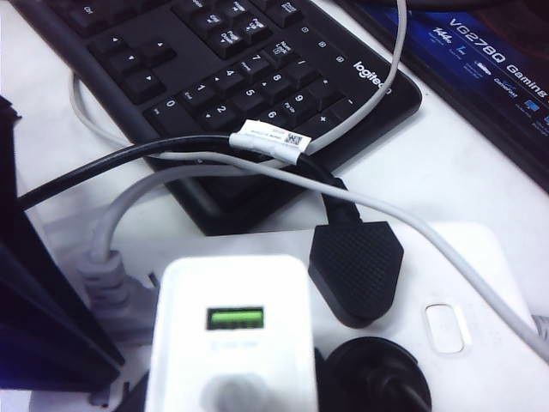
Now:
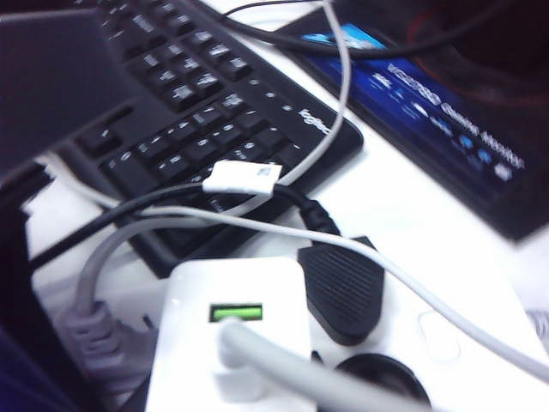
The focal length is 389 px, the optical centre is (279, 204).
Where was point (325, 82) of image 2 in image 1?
[380, 34]
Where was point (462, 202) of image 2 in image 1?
[523, 171]
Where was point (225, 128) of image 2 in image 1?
[273, 78]
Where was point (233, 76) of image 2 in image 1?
[283, 23]
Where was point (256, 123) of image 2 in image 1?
[307, 74]
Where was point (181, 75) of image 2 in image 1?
[228, 19]
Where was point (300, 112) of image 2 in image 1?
[355, 65]
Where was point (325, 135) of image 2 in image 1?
[378, 89]
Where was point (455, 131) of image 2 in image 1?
[519, 93]
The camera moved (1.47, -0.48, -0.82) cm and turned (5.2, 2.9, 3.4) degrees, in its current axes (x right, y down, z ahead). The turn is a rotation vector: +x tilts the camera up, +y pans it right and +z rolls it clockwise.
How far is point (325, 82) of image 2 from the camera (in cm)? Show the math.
Same point in image 1: (380, 34)
Lens distortion: small
Corrected for the turn = (380, 34) rotated by (-5.2, -2.9, -3.4) degrees = (347, 71)
Parallax in x = 347 − 325 = 22 px
Pixels from centre = 347 − 279 = 68 px
Depth = (focal length × move right − pixels from centre × move ahead) ÷ parallax = (389 × 1.47 − 68 × (-0.82)) ÷ 22 = (571.83 − (-55.76)) ÷ 22 = 627.59 ÷ 22 = 28.5 cm
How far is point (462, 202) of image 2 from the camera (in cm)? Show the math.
Same point in image 1: (523, 171)
Lens distortion: small
Corrected for the turn = (523, 171) rotated by (-5.2, -2.9, -3.4) degrees = (494, 193)
Parallax in x = 494 − 462 = 32 px
Pixels from centre = 494 − 279 = 215 px
Depth = (focal length × move right − pixels from centre × move ahead) ÷ parallax = (389 × 1.47 − 215 × (-0.82)) ÷ 32 = (571.83 − (-176.3)) ÷ 32 = 748.13 ÷ 32 = 23.4 cm
